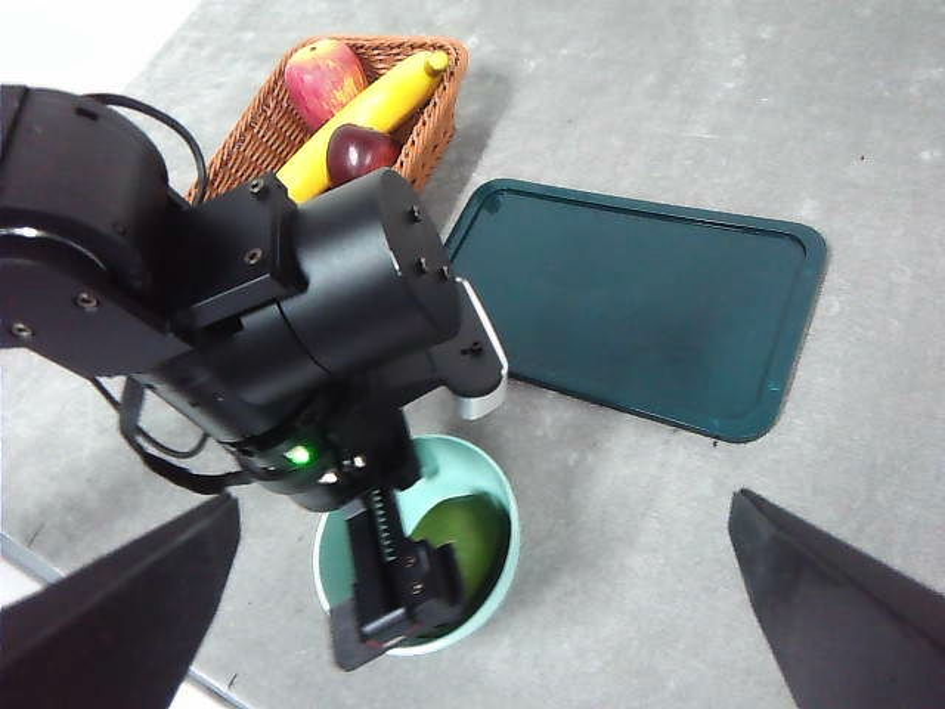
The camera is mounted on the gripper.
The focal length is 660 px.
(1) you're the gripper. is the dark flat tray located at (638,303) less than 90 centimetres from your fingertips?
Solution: yes
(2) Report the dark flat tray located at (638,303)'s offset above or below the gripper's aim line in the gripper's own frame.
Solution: down: 6.3 centimetres
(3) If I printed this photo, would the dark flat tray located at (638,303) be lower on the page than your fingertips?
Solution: no
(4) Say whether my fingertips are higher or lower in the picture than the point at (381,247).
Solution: lower
